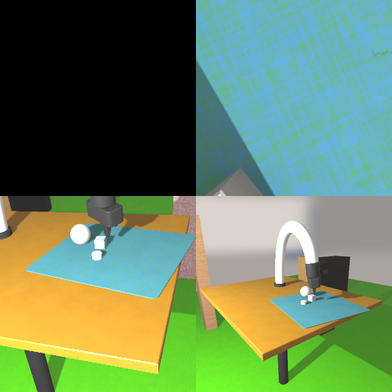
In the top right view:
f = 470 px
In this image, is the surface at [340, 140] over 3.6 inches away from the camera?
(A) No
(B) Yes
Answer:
B
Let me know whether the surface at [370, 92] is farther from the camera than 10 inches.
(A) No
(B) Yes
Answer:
A
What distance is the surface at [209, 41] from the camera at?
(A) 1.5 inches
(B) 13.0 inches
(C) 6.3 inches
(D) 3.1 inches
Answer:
C
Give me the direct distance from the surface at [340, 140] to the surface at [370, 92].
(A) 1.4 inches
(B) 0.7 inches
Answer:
B
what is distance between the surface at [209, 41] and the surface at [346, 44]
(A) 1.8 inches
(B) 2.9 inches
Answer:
A
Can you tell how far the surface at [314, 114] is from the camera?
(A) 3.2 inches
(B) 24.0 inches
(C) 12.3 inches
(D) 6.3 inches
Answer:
D
